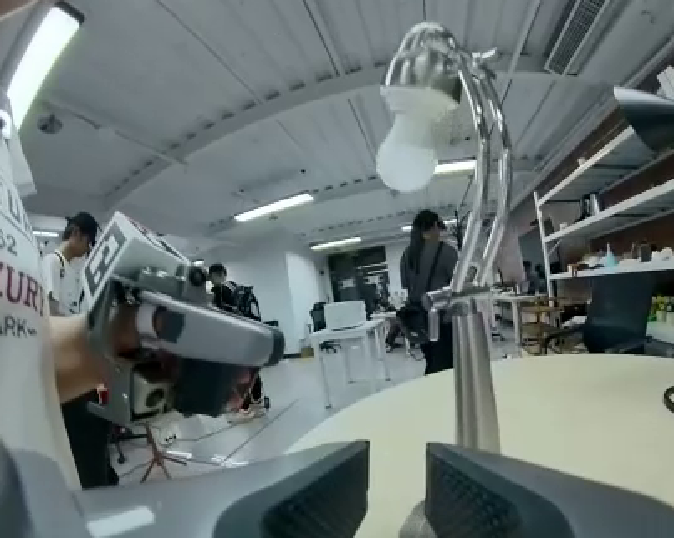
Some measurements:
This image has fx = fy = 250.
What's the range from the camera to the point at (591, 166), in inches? 49.8
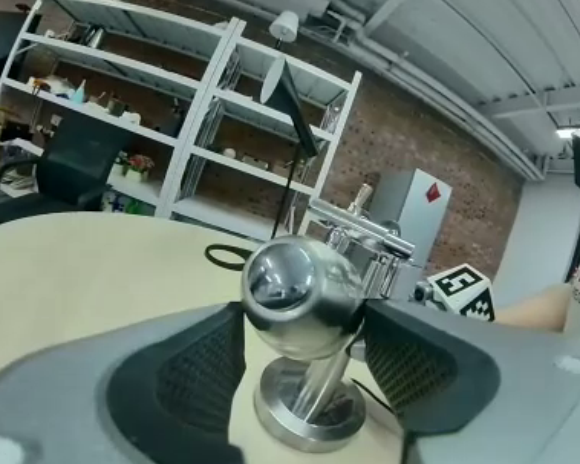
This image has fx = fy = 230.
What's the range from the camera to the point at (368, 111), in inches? 83.9
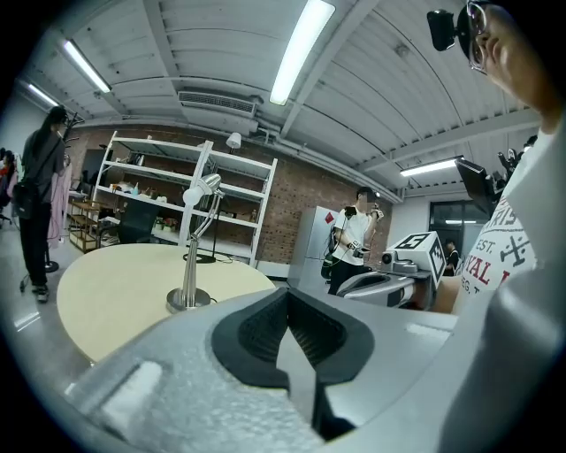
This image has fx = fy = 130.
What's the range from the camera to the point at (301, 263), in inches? 83.1
